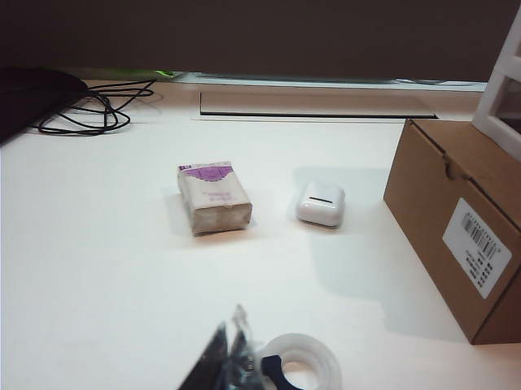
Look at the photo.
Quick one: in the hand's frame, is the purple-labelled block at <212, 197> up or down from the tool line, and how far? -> Down 7.5 cm
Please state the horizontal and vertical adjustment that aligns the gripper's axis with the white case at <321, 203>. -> Right 5.6 cm, down 8.8 cm
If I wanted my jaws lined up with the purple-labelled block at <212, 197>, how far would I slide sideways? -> Left 4.0 cm
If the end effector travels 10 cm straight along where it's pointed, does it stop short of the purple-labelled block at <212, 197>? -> Yep
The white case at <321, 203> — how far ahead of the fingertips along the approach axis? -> Approx. 22.4 cm
